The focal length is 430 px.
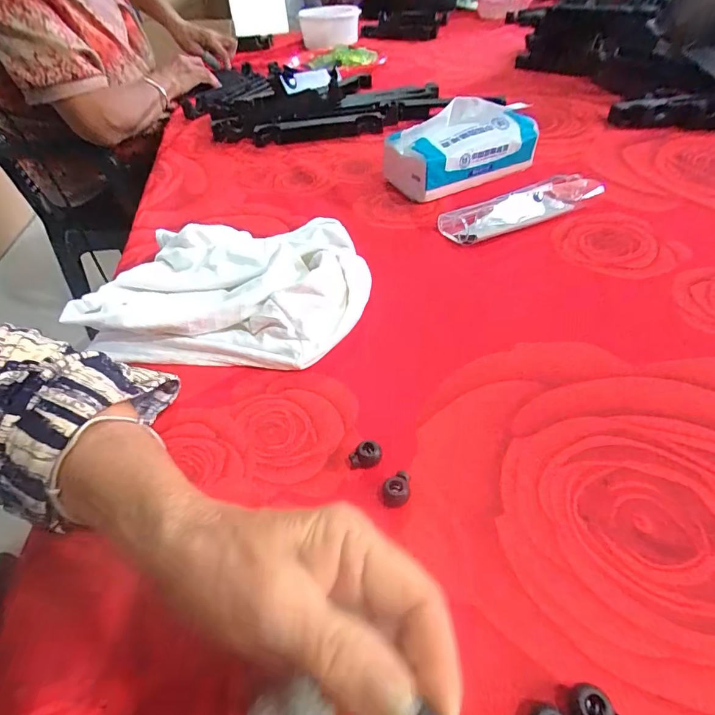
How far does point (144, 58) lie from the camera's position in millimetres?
799

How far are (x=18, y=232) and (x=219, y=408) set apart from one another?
1728 mm

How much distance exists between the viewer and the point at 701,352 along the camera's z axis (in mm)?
286

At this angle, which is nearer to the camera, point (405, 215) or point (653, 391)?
point (653, 391)

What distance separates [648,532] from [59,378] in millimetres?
324

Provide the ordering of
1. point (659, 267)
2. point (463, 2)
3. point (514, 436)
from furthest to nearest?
point (463, 2)
point (659, 267)
point (514, 436)

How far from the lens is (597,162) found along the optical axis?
0.495 metres

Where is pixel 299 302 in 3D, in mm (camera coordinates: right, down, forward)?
(-43, -40, 311)

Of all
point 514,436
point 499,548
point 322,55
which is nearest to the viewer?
point 499,548

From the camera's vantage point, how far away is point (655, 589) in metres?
0.195

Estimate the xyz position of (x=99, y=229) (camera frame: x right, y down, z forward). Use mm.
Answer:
(-530, -264, 875)

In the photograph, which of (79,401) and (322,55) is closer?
(79,401)

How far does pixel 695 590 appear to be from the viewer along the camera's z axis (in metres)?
0.192

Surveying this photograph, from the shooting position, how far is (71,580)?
0.221 metres

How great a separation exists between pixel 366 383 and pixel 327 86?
2.085 ft

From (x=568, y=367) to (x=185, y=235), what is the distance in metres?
0.337

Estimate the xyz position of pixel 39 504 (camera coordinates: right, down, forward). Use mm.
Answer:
(-166, 76, 222)

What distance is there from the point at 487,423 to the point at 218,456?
0.562 feet

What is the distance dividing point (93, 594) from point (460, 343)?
10.53 inches

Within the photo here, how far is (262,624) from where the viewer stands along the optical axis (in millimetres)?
139

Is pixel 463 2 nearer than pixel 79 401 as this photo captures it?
No

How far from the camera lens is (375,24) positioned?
45.57 inches

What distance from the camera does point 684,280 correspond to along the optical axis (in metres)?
0.336
